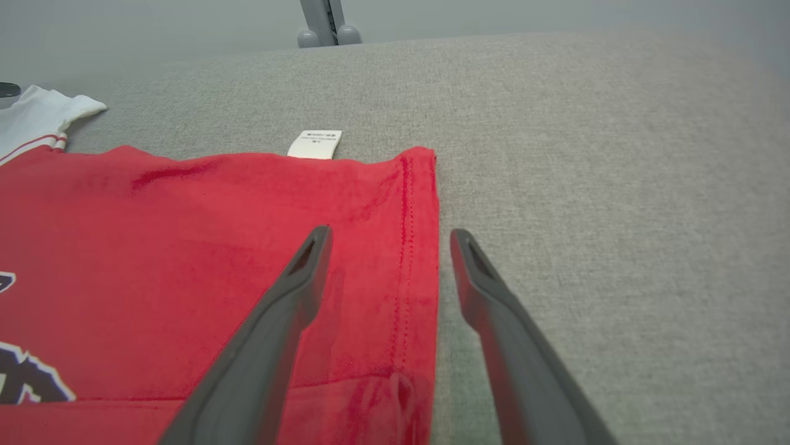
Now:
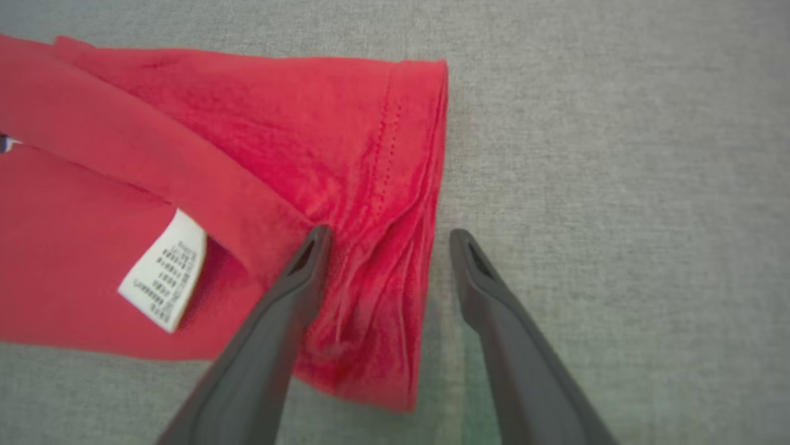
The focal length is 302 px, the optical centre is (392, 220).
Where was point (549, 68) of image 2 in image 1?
[527, 302]
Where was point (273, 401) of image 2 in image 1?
on the gripper
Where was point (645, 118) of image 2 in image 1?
[624, 360]
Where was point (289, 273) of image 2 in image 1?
on the gripper
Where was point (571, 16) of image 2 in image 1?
[543, 239]
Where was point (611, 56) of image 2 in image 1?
[585, 286]
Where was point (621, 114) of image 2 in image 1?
[600, 356]
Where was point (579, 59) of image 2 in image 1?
[554, 291]
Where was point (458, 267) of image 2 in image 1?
on the gripper
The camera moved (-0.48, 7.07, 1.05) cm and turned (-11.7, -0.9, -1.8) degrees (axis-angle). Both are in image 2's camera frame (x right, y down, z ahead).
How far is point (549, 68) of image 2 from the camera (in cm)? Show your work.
Match in image 1: (527, 302)
Lens distortion: small
Corrected for the turn = (527, 302) rotated by (11.7, 0.9, 1.8) degrees = (526, 243)
Disparity in y = 243 - 68 = 175 px
Pixels from centre = 243 - 220 = 23 px
Depth = (focal length × move down - pixels from centre × move ahead) / disparity = (302 × 7.07 - 23 × 1.05) / 175 = (2135.14 - 24.15) / 175 = 2110.99 / 175 = 12.1 cm
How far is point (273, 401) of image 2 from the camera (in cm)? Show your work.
Match in image 1: it moves with the camera, so can't triangulate
Estimated depth ≈ 6.2 cm
